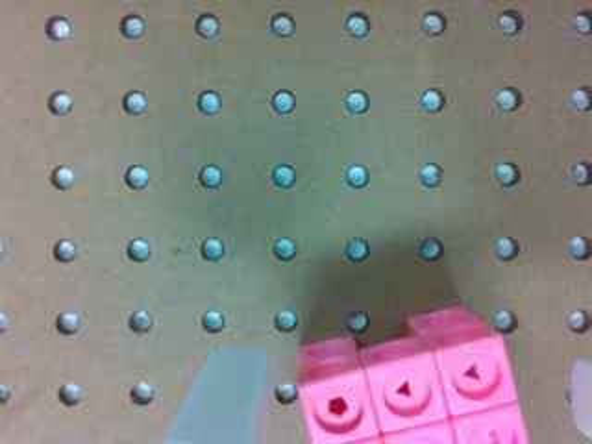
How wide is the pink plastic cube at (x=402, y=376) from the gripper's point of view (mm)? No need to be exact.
19 mm
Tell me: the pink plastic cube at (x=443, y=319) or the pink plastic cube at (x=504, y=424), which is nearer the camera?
The pink plastic cube at (x=504, y=424)
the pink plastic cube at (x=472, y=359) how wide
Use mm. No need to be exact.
19 mm
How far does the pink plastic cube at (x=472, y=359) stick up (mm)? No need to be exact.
40 mm
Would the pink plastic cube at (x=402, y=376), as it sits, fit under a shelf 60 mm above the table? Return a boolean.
True
